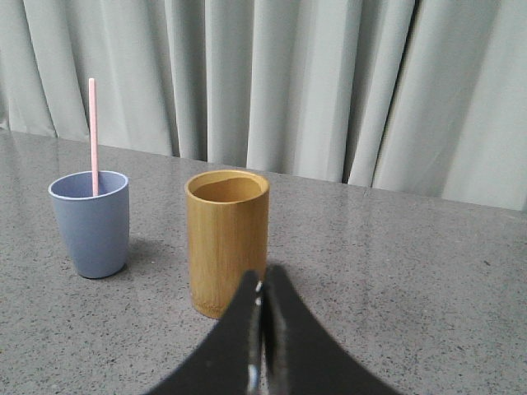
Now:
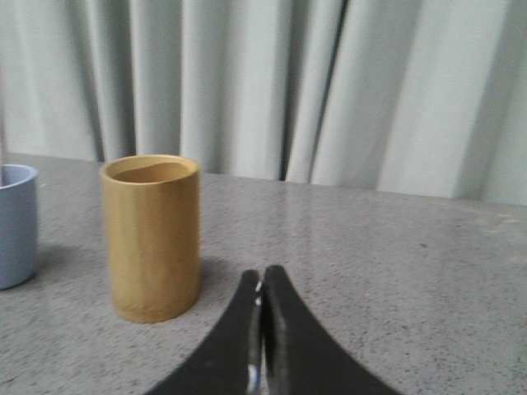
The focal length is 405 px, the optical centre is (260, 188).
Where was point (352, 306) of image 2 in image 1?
[409, 321]
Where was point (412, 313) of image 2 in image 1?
[468, 333]
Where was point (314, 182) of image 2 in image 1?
[376, 186]
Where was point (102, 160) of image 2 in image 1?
[177, 155]
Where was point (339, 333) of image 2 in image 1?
[395, 348]
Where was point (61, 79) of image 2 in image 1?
[143, 80]
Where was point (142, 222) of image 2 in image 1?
[221, 235]
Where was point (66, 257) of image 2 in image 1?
[150, 251]
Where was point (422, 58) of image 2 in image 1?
[499, 67]
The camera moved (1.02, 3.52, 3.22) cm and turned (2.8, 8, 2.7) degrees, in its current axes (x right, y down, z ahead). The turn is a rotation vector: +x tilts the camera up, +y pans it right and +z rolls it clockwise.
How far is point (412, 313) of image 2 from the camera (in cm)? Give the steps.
In image 1: (468, 333)
Lens distortion: small
Corrected for the turn = (468, 333) rotated by (-2.8, -8, -2.7) degrees = (410, 338)
Shift in y = 338 − 313 = 25 px
Pixels from centre = 338 − 188 = 150 px
Depth = (focal length × move down − pixels from centre × move ahead) / shift = (405 × 3.52 − 150 × 3.22) / 25 = (1425.6 − 483) / 25 = 942.6 / 25 = 37.7 cm
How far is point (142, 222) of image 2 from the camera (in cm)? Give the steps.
In image 1: (221, 235)
Lens distortion: small
Corrected for the turn = (221, 235) rotated by (-2.8, -8, -2.7) degrees = (165, 260)
Shift in y = 260 − 222 = 38 px
Pixels from centre = 260 − 188 = 72 px
Depth = (focal length × move down − pixels from centre × move ahead) / shift = (405 × 3.52 − 72 × 3.22) / 38 = (1425.6 − 231.84) / 38 = 1193.76 / 38 = 31.4 cm
